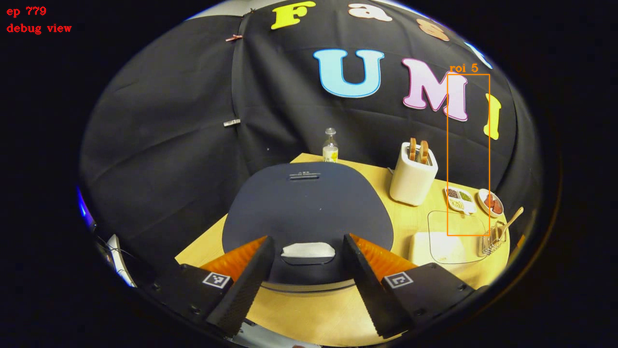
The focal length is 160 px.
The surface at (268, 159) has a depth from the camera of 0.891 m.
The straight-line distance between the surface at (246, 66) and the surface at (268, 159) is 0.682 m.
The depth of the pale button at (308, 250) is 0.138 m.
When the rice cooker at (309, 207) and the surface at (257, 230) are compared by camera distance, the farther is the rice cooker at (309, 207).
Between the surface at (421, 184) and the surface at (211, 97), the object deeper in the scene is the surface at (211, 97).
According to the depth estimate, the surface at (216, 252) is 0.292 m from the camera.
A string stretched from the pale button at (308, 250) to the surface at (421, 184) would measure 0.412 m.
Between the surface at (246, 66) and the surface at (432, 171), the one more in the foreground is the surface at (432, 171).
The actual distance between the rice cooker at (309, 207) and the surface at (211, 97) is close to 0.823 m.
